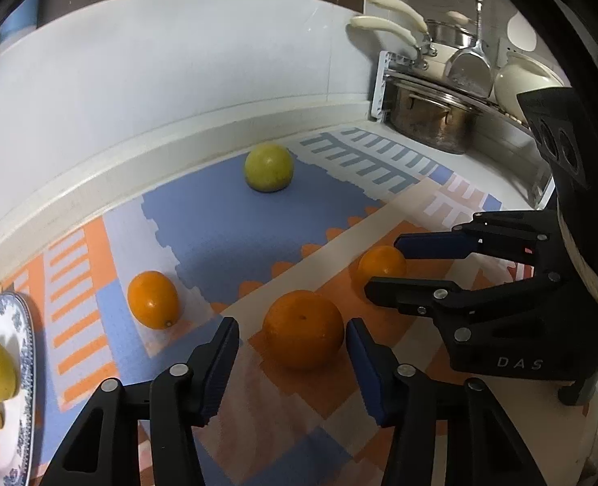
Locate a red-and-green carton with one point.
I can't tell, because I don't see any red-and-green carton.

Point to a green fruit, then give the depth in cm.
x=270, y=173, 22 cm

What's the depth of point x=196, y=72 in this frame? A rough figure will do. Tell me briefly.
About 23 cm.

